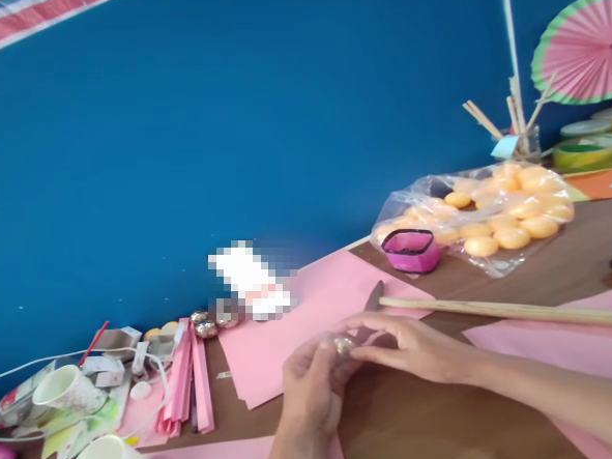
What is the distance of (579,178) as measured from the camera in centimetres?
62.3

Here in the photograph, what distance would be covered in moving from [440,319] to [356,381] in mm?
146

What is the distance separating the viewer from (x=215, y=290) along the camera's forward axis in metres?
0.52

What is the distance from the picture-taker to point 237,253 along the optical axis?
0.52 m

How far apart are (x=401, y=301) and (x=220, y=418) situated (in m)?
0.31

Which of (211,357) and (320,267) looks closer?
(211,357)

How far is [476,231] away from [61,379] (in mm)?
681

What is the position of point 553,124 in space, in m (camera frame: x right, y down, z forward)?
(0.441, -0.254, 0.700)

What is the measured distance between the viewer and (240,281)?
523 millimetres

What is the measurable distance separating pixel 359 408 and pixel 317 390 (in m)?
0.08

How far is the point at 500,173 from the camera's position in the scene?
0.60 m

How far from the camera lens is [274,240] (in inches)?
22.58

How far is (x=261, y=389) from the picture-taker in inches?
16.34

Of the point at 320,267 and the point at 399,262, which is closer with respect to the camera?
the point at 399,262

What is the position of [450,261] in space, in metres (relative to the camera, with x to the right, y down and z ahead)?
(0.209, 0.064, 0.539)

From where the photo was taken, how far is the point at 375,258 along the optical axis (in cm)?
59.2

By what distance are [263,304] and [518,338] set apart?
0.32 meters

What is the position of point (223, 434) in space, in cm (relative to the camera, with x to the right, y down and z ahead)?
(-9.9, 32.5, 37.0)

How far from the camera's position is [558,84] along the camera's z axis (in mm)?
630

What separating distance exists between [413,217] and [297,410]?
38.3 centimetres
